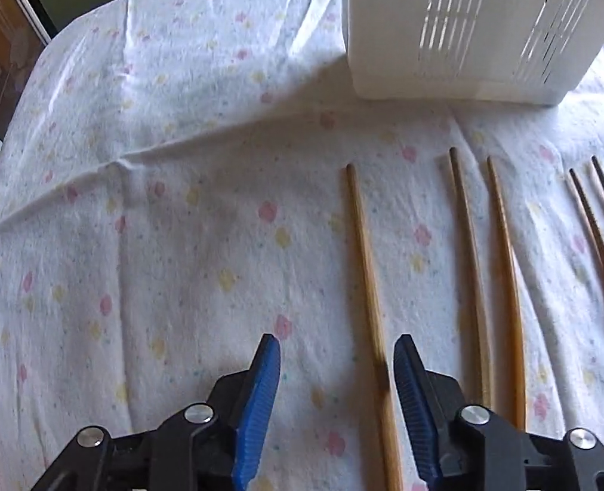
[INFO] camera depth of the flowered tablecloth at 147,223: 167 mm
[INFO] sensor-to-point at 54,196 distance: 182 mm
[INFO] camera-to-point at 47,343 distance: 149 mm
